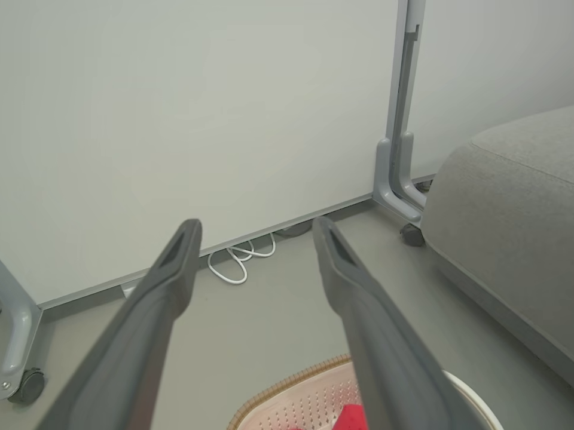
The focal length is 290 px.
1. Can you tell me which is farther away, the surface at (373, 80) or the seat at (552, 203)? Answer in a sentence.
The surface at (373, 80) is further.
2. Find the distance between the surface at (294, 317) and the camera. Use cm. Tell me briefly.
Around 65.3 cm.
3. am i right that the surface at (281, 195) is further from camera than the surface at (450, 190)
Yep
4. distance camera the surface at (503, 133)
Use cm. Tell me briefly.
Roughly 51.8 cm from the viewpoint.
